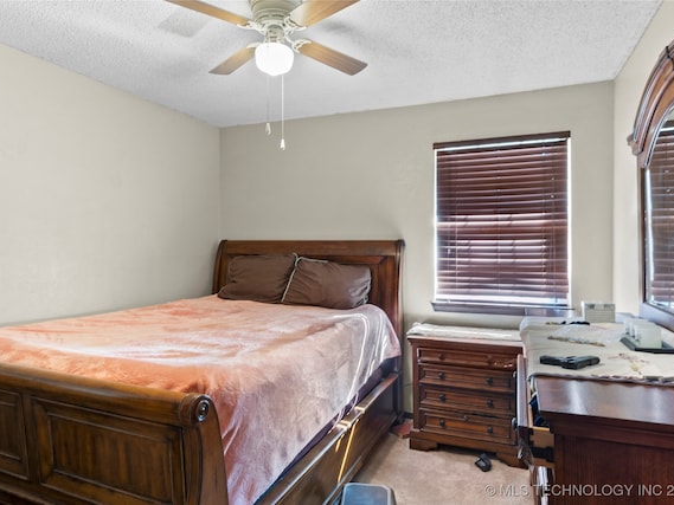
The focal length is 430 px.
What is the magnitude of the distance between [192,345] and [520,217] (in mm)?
2320

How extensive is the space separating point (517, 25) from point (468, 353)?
183cm

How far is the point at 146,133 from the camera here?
10.4 ft

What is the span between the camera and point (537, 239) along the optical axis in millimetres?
2992

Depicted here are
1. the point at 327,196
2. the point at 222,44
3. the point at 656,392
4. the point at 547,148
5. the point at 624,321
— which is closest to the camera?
the point at 656,392

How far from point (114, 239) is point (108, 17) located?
1.43 meters

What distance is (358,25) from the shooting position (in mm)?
2124

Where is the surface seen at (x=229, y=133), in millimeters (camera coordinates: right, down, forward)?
(-978, -1083, 3898)

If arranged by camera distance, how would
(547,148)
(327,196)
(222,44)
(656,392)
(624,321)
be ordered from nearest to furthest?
(656,392), (624,321), (222,44), (547,148), (327,196)

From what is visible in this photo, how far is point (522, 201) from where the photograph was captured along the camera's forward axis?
9.90 feet

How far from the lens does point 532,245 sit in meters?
3.00

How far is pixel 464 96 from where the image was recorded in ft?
10.2

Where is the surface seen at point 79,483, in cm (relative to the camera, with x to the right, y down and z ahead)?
(-82, 73, 135)

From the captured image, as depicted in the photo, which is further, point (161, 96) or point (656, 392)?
point (161, 96)

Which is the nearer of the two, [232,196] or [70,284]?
[70,284]

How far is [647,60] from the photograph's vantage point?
2.15m

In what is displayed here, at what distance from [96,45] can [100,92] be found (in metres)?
0.58

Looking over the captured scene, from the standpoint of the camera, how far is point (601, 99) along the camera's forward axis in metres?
2.84

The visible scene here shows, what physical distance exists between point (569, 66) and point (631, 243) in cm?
110

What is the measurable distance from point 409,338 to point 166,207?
2.08 metres

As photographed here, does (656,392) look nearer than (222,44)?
Yes

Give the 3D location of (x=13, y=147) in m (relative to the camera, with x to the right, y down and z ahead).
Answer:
(-1.76, -0.57, 2.31)

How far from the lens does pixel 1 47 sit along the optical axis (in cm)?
224
